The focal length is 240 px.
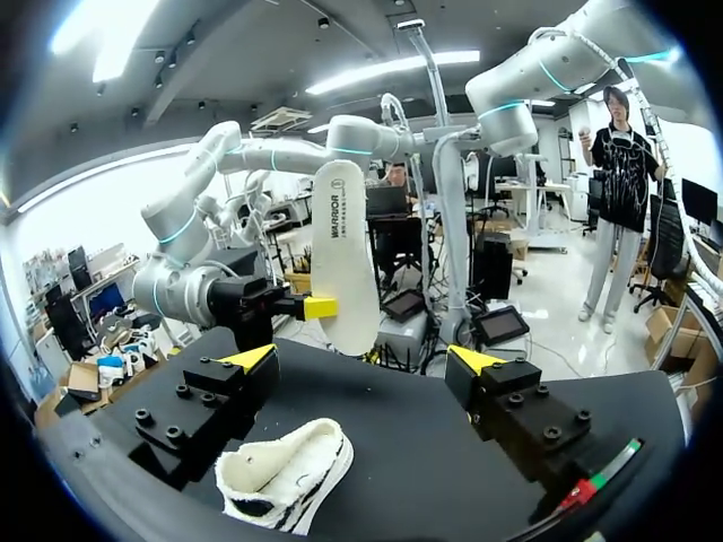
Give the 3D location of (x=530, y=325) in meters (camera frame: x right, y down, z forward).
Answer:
(1.187, 0.435, 1.363)

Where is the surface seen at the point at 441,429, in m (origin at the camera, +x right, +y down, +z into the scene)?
(0.110, 0.235, 0.268)

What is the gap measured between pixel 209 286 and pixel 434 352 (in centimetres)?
118.4

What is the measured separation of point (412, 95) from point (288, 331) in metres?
5.20

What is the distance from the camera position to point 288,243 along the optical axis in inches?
124.46

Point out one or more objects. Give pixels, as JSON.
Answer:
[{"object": "shoe", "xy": [284, 475]}]

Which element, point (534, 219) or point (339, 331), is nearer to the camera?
point (339, 331)

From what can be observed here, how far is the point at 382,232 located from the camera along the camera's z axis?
1.70m

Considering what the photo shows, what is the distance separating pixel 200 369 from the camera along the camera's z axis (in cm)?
6.2

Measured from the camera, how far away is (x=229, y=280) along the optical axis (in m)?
0.31

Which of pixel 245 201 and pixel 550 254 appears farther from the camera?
pixel 550 254

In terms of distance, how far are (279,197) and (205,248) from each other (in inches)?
233.88

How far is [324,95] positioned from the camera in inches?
158.67

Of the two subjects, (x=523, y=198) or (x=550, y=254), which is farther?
(x=523, y=198)

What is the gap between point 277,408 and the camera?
0.34m

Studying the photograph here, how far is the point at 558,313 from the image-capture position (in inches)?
53.96

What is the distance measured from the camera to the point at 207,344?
0.52m

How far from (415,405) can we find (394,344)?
0.87 metres
